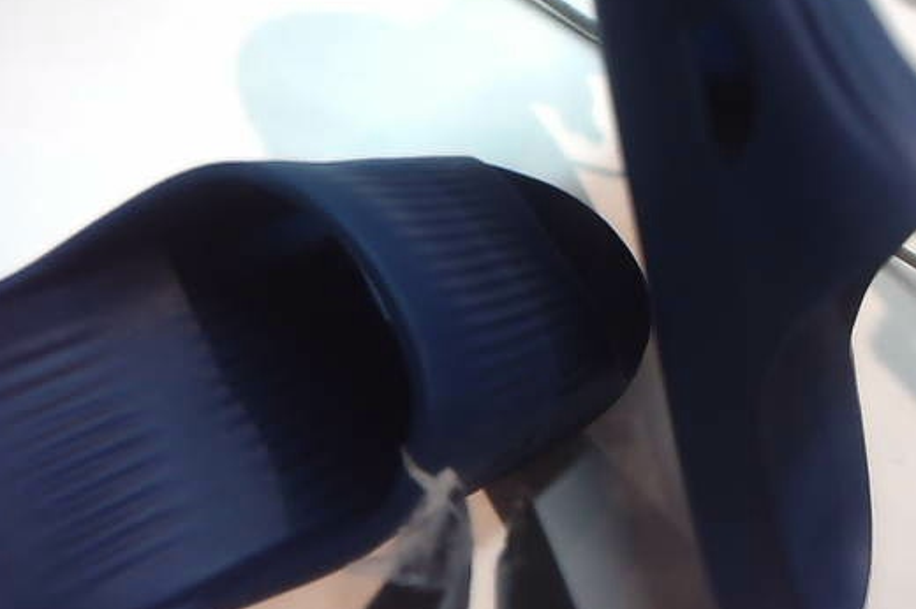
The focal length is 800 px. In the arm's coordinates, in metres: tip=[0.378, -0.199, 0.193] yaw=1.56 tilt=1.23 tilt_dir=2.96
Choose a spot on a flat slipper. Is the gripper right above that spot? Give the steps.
Flat slipper: pixel (252, 358)
Where the gripper would land: below the picture
Gap right in the picture ≈ -0.024 m
Gap up in the picture ≈ 0.075 m
Picture right, in the arm's axes = (cos(yaw), sin(yaw)) = (cos(1.56), sin(1.56)) = (0.011, 1.000)
Picture up, in the arm's axes = (-sin(yaw), cos(yaw)) = (-1.000, 0.011)
Move = gap right × picture right + gap up × picture up = -0.024 × (0.011, 1.000) + 0.075 × (-1.000, 0.011) = (-0.075, -0.023) m
Target = tip + move = (0.378, -0.199) + (-0.075, -0.023) = (0.303, -0.222) m
Distance to move = √((-0.075)² + (-0.023)²) = 0.078 m
Lined up (within 0.02 m)? 0.078 ≥ 0.02, so no
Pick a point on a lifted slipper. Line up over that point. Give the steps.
Lifted slipper: pixel (742, 183)
Where the gripper would land: below the picture
Gap right in the picture ≈ 0.068 m
Gap up in the picture ≈ 0.096 m
Picture right, in the arm's axes = (cos(yaw), sin(yaw)) = (cos(1.56), sin(1.56)) = (0.011, 1.000)
Picture up, in the arm's axes = (-sin(yaw), cos(yaw)) = (-1.000, 0.011)
Move = gap right × picture right + gap up × picture up = 0.068 × (0.011, 1.000) + 0.096 × (-1.000, 0.011) = (-0.095, 0.069) m
Target = tip + move = (0.378, -0.199) + (-0.095, 0.069) = (0.283, -0.130) m
Distance to move = √((-0.095)² + 0.069²) = 0.117 m
Lined up before moving (within 0.02 m)? 0.117 ≥ 0.02, so no
